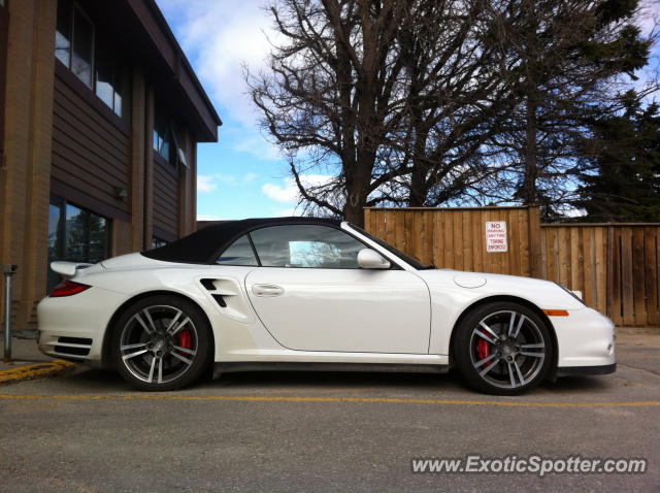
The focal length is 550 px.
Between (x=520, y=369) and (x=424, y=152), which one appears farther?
(x=424, y=152)

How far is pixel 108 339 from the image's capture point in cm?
406

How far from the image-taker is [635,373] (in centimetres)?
504

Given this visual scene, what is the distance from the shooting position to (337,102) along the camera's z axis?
38.9ft

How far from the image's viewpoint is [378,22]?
1184 cm

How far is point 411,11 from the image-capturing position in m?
11.7

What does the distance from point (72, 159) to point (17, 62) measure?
2.28 m

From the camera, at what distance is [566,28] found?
1094 centimetres

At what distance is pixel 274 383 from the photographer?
4.37 meters

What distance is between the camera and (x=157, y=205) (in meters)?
15.8

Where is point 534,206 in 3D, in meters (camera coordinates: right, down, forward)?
(3.09, -0.60, 8.27)

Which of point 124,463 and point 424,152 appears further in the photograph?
point 424,152

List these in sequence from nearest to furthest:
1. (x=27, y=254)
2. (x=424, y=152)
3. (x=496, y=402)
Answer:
(x=496, y=402), (x=27, y=254), (x=424, y=152)

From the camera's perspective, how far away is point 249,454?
2678 millimetres

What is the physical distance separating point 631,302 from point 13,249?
925 centimetres

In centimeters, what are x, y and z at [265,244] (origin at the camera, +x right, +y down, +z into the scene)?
(-51, -1, 436)

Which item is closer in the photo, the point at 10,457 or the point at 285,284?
the point at 10,457

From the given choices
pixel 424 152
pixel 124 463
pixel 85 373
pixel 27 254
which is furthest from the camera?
pixel 424 152

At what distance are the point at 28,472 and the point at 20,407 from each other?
128 centimetres

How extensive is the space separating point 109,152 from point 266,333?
948 centimetres

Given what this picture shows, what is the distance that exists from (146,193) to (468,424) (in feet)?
41.6

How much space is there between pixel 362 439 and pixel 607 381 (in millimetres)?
2751

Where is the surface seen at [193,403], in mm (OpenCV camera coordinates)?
(-907, 1043, 3631)
